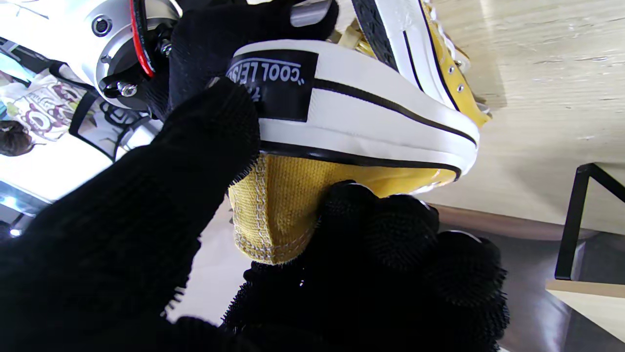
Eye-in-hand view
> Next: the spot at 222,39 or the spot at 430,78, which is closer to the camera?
spot at 222,39
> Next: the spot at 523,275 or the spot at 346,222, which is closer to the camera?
spot at 346,222
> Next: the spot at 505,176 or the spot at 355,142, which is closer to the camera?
spot at 355,142
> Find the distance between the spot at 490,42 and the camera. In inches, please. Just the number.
10.3
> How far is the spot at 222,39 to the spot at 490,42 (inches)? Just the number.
10.8
